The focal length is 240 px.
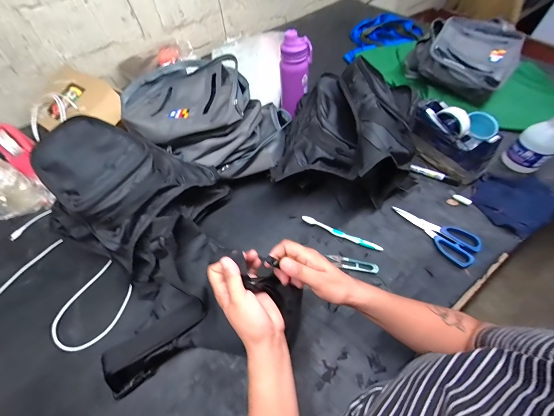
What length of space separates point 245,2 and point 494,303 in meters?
1.845

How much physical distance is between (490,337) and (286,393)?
0.819ft

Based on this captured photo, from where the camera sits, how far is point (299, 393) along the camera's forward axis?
0.393 m

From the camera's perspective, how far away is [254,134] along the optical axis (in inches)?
25.00

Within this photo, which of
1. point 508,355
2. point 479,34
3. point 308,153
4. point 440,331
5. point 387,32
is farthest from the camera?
point 387,32

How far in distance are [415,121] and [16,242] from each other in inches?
40.68

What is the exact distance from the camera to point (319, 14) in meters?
1.312

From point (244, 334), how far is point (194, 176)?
0.330 meters

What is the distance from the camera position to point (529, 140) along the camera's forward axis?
0.558m

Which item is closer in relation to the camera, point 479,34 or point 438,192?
point 438,192

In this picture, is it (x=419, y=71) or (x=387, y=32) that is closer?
(x=419, y=71)

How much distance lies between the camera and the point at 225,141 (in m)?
0.563

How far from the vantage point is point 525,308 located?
1220mm

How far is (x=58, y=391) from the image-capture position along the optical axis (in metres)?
0.416

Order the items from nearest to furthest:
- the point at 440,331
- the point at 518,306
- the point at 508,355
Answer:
the point at 508,355, the point at 440,331, the point at 518,306

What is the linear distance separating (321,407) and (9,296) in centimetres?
66.8

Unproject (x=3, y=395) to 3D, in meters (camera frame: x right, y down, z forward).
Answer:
(-0.472, 0.324, 0.416)

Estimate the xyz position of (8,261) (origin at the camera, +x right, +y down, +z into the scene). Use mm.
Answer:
(-627, 125, 562)

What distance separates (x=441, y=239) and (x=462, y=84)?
471 millimetres

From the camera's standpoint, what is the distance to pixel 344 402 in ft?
1.256

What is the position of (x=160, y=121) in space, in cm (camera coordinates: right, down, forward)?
(-26.4, -19.7, 54.8)

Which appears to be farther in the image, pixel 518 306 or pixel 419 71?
pixel 518 306

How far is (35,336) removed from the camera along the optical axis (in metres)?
0.467
